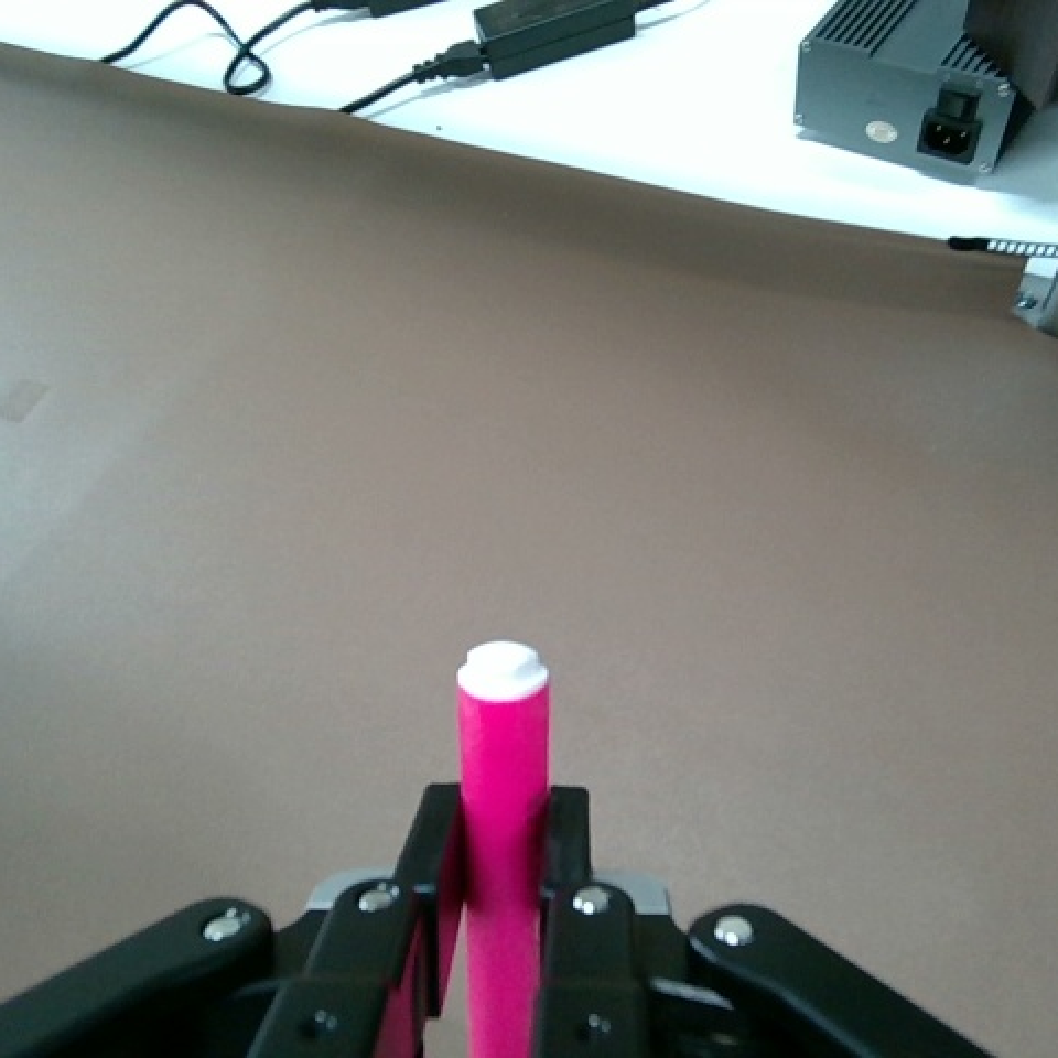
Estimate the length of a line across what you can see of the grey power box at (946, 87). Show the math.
Actual size ≈ 13.0 cm
Endpoints: (801, 44), (1029, 112)
Apparent size = sqrt((1029 - 801)^2 + (112 - 44)^2) = 238 px
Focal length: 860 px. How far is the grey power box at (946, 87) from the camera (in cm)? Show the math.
Distance from the camera = focal length * actual size / apparent size = 860 * 13.0 / 238 = 47.0 cm
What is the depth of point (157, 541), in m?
0.434
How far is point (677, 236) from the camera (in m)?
0.492
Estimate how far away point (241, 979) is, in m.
0.105
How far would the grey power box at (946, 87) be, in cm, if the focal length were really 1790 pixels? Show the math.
Distance from the camera = focal length * actual size / apparent size = 1790 * 13.0 / 238 = 97.8 cm
